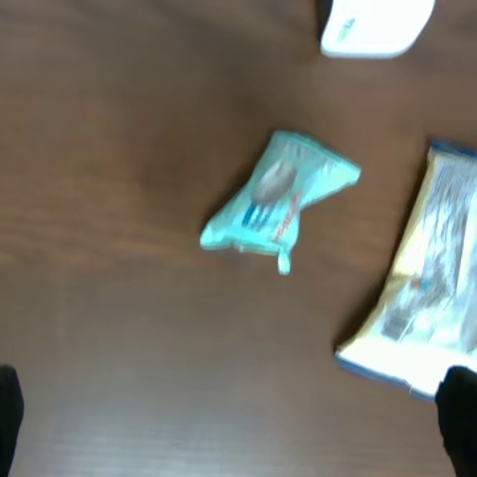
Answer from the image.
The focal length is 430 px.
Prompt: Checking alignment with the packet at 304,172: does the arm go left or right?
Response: right

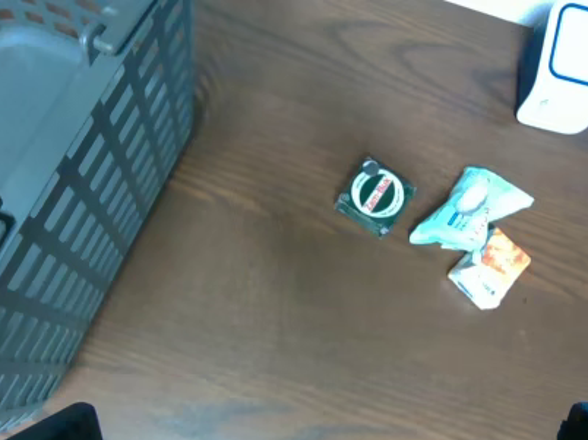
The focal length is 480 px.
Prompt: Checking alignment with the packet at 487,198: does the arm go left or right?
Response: right

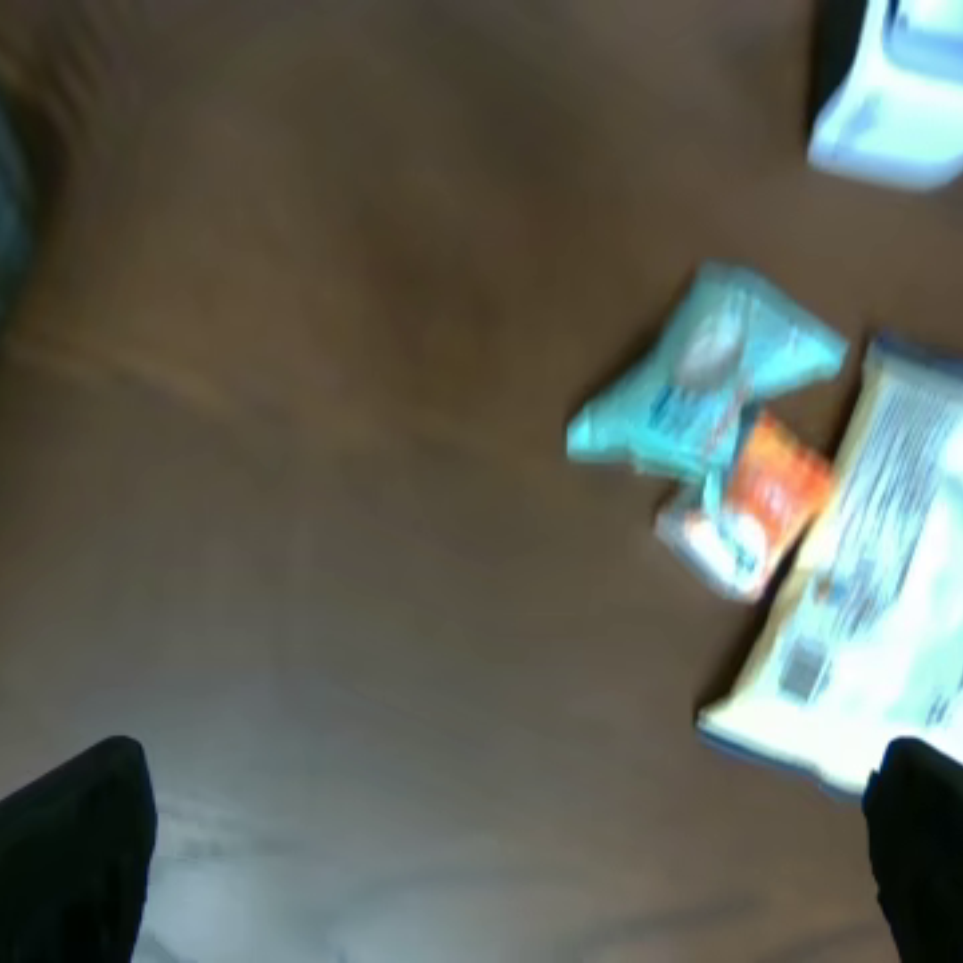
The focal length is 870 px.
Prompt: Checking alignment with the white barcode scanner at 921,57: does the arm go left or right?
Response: right

